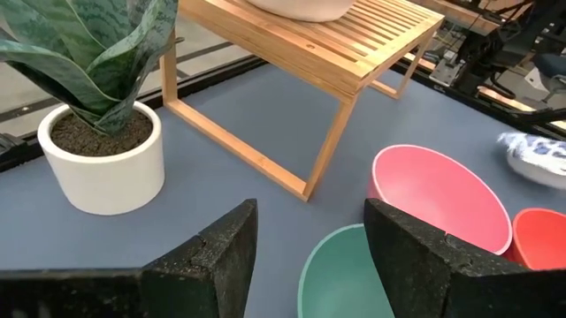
Input: Could you tell me how far to the left or right the green bowl at [340, 288] is from the fingers? Measure in metres.
Output: right 0.040 m
Input: how far ahead of the gripper tips is the green bowl at [340, 288] along its axis
Measure in metres.
Output: around 0.109 m
Input: Relative to the claw's center line in the wrist camera, how far up or down is the green bowl at [340, 288]? Measure in metres.
Output: down 0.142 m
